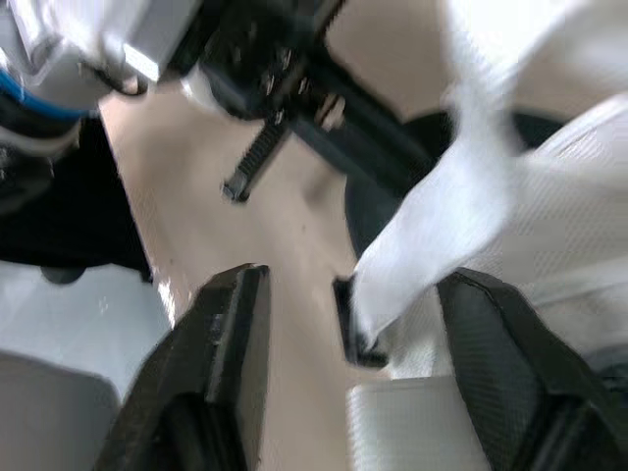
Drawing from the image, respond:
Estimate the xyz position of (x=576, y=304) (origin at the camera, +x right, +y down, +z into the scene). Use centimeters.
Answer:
(6.3, 1.6, 9.2)

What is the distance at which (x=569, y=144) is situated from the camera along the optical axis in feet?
0.339

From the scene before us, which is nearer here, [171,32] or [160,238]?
[171,32]

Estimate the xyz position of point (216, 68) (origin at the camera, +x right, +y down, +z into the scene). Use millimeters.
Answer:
(-32, -55, 122)

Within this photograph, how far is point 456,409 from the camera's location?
0.083 m

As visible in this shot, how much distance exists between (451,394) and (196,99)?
13.3cm

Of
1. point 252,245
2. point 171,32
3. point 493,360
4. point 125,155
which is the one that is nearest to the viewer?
point 493,360

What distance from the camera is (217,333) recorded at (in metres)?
0.066

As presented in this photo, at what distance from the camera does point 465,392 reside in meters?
0.083

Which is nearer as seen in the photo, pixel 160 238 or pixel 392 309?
pixel 392 309

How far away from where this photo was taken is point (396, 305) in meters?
0.096

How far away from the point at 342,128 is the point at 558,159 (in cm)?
6.7

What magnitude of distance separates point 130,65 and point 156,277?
202 mm

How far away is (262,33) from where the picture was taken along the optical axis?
0.120 m

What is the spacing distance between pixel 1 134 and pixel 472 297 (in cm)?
25.1

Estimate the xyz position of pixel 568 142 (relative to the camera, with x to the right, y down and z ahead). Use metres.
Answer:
(0.068, -0.026, 0.104)

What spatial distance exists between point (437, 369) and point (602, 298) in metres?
0.044

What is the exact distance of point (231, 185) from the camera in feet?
0.561

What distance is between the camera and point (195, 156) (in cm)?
26.6

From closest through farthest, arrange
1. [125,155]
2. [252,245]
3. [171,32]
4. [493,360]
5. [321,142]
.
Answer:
[493,360] < [171,32] < [321,142] < [252,245] < [125,155]

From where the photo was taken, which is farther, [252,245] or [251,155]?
[252,245]

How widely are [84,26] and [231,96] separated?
0.151ft

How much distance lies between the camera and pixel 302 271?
0.674ft
